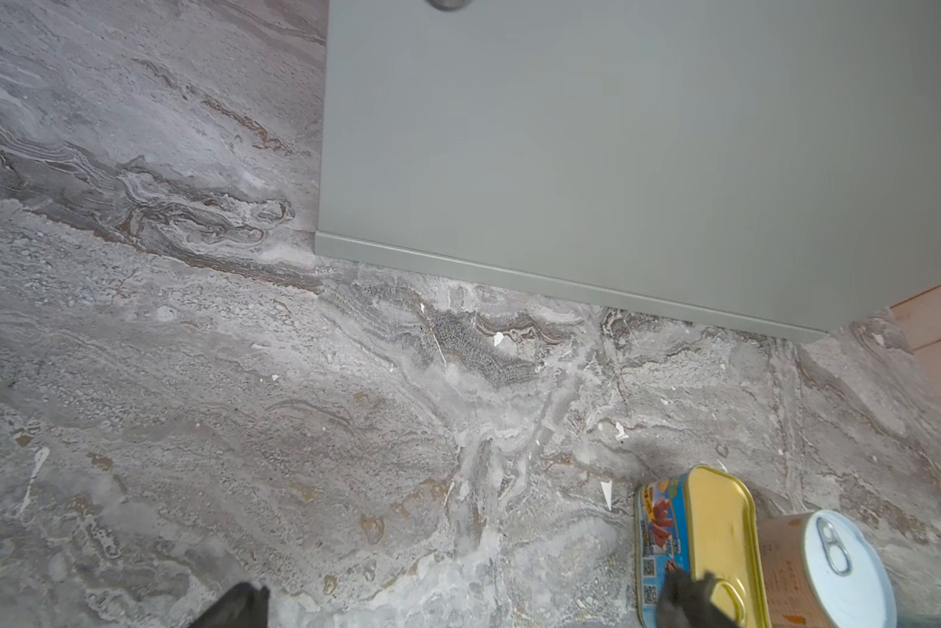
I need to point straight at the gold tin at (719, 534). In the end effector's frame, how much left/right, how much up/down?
right: 16.5 centimeters, then down: 10.8 centimeters
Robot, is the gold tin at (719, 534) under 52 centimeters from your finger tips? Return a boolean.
true
